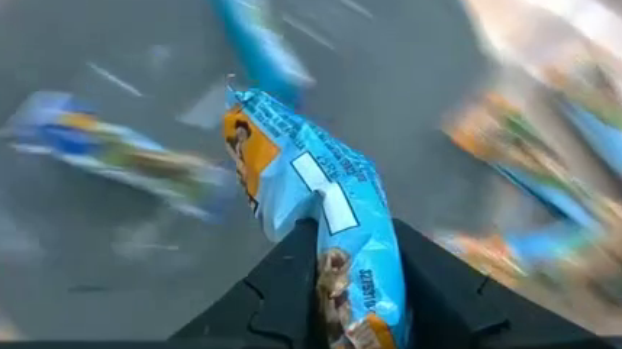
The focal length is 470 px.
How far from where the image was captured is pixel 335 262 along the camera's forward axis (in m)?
0.091

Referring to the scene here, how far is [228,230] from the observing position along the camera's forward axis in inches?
11.45

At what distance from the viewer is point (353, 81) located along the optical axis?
1.051ft

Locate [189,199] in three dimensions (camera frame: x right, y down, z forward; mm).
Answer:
(-72, 14, 283)

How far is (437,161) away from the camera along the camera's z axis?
0.303m

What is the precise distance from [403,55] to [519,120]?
8.9 centimetres

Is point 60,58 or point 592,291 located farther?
point 60,58

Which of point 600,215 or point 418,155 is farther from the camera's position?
point 418,155

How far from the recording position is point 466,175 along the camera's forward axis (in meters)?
0.300

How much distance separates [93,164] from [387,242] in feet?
0.796

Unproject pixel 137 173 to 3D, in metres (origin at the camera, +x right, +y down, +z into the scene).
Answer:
(-0.104, -0.001, 0.283)

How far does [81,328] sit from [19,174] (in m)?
0.108

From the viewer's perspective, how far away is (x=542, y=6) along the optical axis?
0.338 meters

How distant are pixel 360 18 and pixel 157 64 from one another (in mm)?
146

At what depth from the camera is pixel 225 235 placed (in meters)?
0.290

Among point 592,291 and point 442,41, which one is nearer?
point 592,291

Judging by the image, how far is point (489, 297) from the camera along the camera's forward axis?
68 mm

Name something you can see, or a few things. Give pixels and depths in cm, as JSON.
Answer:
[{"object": "light-blue granola bar", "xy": [306, 190], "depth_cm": 11.8}]
